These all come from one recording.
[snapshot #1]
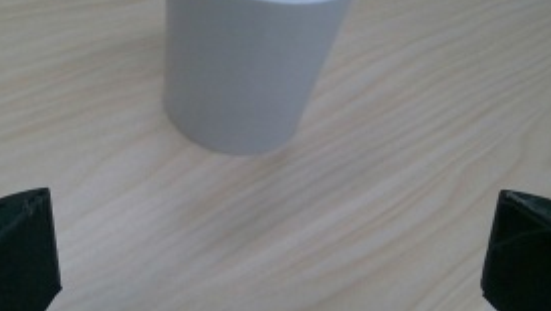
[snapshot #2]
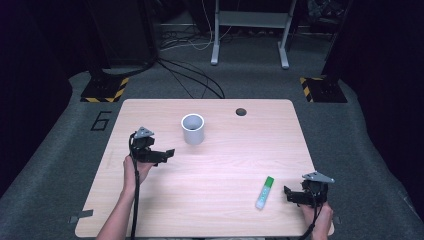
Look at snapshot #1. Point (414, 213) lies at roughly 24 cm from the camera.
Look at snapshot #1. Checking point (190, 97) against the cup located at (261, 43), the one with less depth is the cup located at (261, 43).
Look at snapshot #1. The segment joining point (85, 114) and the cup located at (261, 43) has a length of 11 cm.
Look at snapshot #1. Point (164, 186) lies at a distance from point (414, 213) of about 13 cm.
